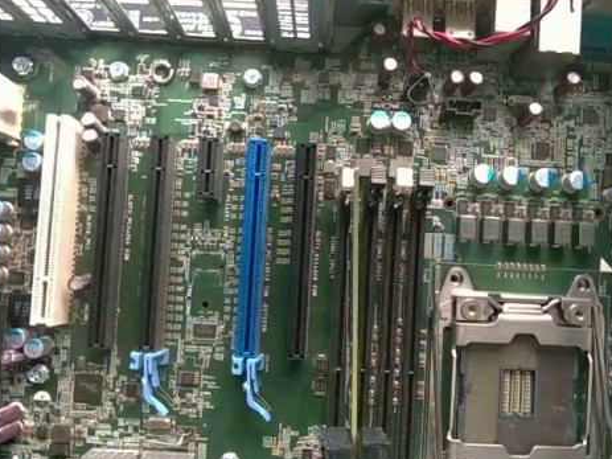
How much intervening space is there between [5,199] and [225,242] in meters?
0.097

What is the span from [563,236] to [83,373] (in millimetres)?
215

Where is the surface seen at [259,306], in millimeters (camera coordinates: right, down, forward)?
(-19, 33, 221)

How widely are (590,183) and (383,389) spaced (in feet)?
0.426

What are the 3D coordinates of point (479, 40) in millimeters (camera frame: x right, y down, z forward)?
(74, -80, 220)

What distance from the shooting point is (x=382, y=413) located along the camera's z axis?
218 mm

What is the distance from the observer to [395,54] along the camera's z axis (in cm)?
23.3

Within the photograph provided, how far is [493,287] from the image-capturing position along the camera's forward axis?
22.4cm

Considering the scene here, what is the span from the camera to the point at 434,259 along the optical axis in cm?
22.6

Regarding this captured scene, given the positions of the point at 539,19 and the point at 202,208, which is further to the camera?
the point at 202,208

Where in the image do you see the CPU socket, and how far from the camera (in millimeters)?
(521, 382), 219 millimeters

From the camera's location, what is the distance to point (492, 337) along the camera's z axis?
21.5cm

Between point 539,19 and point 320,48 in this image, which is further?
point 320,48

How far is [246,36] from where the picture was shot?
8.89 inches

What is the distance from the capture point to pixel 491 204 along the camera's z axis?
227 millimetres

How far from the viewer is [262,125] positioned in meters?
0.233

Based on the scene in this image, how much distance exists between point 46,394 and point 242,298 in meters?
0.094
